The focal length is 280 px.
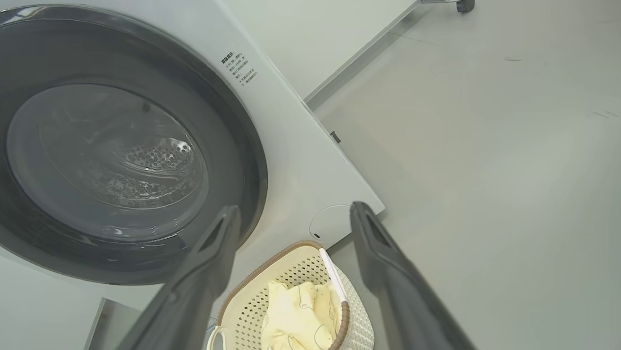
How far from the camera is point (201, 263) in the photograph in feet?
0.266

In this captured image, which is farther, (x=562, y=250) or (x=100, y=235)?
(x=100, y=235)

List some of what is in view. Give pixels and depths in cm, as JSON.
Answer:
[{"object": "door", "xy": [94, 144], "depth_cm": 42.5}]

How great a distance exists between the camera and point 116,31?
0.925 feet

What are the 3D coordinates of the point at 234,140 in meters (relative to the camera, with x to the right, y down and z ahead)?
(-0.109, -0.049, 0.395)

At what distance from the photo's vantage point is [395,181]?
2.250 feet

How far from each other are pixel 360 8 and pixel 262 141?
805 millimetres

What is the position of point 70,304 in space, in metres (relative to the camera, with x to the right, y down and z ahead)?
(-0.993, 0.537, 1.074)

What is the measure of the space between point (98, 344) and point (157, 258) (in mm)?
1014

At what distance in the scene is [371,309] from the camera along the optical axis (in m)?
0.523

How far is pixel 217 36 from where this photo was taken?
1.147 feet

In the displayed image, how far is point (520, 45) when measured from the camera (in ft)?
2.324

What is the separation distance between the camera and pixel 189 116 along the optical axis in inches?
14.84

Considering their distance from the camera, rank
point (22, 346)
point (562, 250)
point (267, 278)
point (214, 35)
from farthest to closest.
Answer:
point (22, 346), point (267, 278), point (562, 250), point (214, 35)

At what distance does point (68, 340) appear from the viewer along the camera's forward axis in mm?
987

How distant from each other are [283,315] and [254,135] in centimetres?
33.2

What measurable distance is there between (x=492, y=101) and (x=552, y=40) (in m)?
0.202
